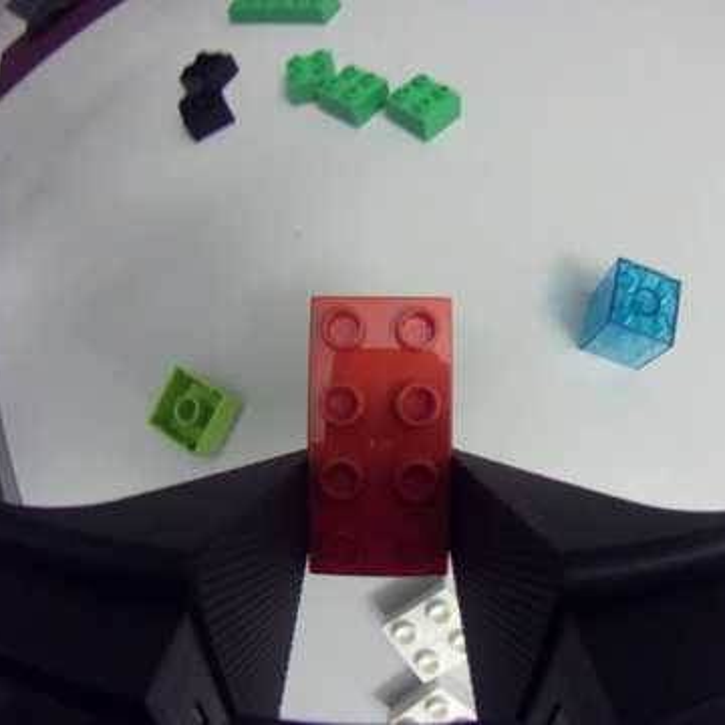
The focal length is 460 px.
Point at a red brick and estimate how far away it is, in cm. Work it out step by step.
Position in the image: (381, 436)
Endpoints: (307, 437), (452, 437)
Size in the image = 452 - 307 = 145 px
True size ≈ 3.1 cm
Distance from the camera = focal length * true size / size in the image = 460 * 3.1 / 145 = 9.8 cm
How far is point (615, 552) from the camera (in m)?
0.038
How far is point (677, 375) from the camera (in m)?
0.189
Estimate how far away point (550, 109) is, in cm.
24.6
